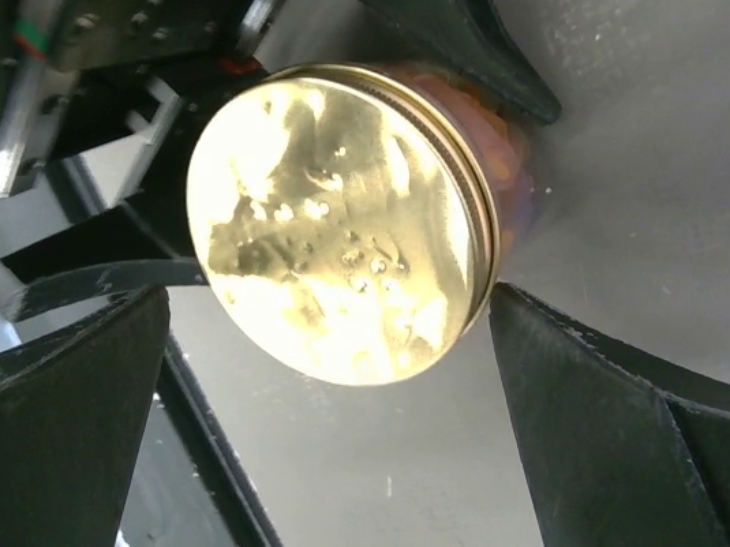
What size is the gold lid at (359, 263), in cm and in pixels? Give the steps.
Actual size: about 7.8 cm
Edges: (271, 80), (412, 374)
Size in pixels = sqrt((412 - 271)^2 + (374 - 80)^2) = 326 px
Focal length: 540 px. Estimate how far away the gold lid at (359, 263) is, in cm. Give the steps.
Depth = focal length * actual size / size in pixels = 540 * 7.8 / 326 = 12.9 cm
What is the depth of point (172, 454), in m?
0.320
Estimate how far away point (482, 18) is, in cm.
14.7
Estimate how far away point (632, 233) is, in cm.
15.7
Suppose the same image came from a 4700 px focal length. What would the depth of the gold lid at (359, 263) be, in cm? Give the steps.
Depth = focal length * actual size / size in pixels = 4700 * 7.8 / 326 = 112.5 cm
